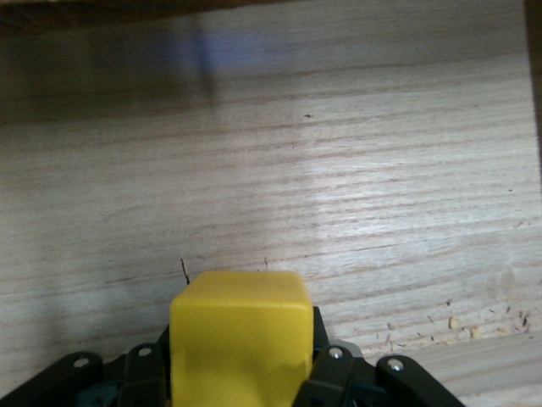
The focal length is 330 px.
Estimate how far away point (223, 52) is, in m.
0.157
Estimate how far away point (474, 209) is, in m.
0.165
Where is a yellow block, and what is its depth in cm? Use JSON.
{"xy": [241, 328], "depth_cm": 11.0}
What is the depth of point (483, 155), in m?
0.165
